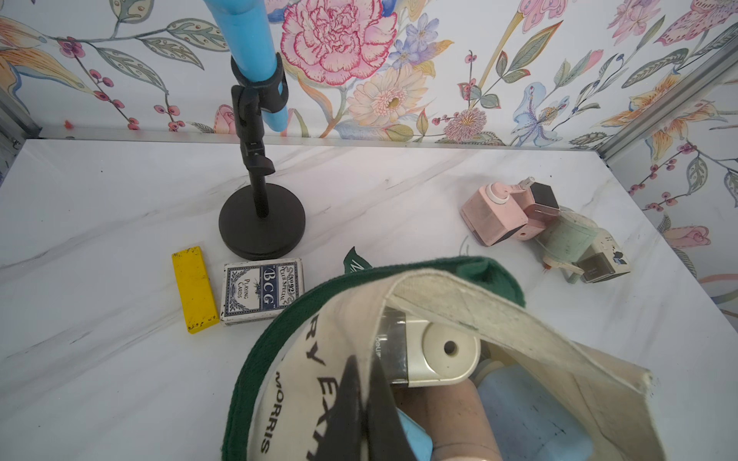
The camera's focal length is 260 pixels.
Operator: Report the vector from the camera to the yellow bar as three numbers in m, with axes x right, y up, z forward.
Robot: (-0.203, -0.052, 0.300)
